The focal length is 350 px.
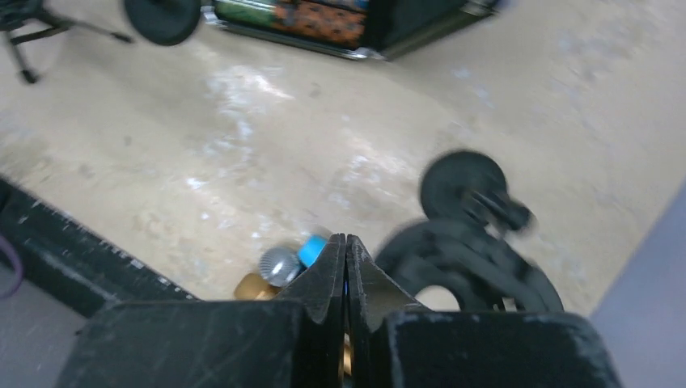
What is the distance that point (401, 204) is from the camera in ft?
1.56

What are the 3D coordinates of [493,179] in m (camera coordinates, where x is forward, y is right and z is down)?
(0.457, 0.187, -0.025)

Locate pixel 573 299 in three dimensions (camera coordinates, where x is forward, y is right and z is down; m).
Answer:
(0.472, 0.304, 0.137)

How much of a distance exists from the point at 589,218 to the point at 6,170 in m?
0.82

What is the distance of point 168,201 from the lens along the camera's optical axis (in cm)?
49.1

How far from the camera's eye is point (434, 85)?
46.2cm

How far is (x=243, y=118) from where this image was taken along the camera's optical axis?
477 mm

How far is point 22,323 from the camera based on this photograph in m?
0.51

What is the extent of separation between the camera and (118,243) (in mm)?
499

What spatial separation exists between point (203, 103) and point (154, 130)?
0.08 m

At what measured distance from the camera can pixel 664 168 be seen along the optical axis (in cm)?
45.4

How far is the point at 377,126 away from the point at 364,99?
0.129 ft

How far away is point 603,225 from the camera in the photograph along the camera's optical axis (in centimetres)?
46.3

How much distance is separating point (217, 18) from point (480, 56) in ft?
1.11

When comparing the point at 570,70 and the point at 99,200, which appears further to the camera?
the point at 99,200

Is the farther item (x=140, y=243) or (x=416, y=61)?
(x=140, y=243)

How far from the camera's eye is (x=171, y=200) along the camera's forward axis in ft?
1.61

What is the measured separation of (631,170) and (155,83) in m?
0.65

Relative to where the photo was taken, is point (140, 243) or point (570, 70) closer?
point (570, 70)

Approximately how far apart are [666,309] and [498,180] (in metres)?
0.25

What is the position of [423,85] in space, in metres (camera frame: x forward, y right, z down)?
(0.462, 0.097, -0.150)
